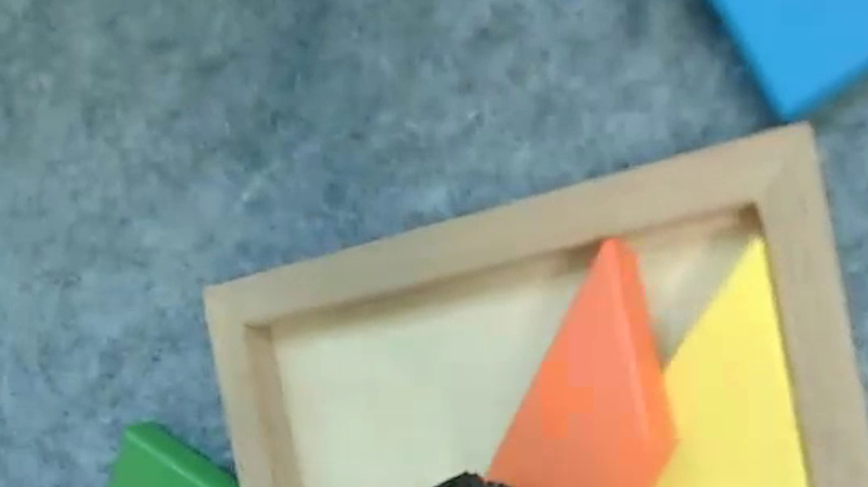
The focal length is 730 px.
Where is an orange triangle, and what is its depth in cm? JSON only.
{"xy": [586, 449], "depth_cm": 12.8}
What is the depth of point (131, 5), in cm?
18.4
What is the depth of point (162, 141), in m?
0.183
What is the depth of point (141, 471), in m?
0.187
